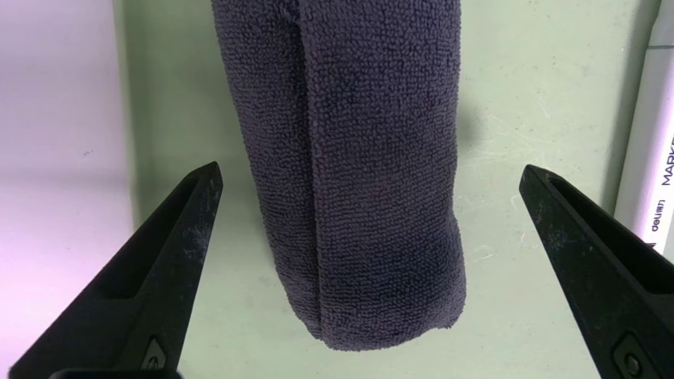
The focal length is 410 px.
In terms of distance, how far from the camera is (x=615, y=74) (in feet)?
0.475

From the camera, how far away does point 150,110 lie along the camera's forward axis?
138 millimetres

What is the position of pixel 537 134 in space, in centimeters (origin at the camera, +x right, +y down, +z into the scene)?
(7.5, -2.0, 15.0)

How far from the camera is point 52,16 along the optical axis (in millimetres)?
128

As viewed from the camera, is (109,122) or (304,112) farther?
(109,122)

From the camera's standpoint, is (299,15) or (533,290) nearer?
(299,15)

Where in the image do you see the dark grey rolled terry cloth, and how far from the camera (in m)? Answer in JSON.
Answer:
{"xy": [357, 147], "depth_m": 0.102}

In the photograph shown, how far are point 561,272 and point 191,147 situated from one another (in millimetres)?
121

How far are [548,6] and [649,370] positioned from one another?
11.6 cm

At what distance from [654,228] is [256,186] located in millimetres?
144

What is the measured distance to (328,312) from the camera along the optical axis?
4.76 inches

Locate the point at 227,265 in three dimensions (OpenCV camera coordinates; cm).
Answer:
(-4.3, 2.9, 15.7)

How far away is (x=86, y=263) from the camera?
0.507ft

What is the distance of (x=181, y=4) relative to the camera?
0.421ft

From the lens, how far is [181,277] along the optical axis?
92 mm

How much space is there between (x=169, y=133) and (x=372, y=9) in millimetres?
85

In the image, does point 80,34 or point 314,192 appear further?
point 80,34

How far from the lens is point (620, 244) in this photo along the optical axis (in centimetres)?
8.7
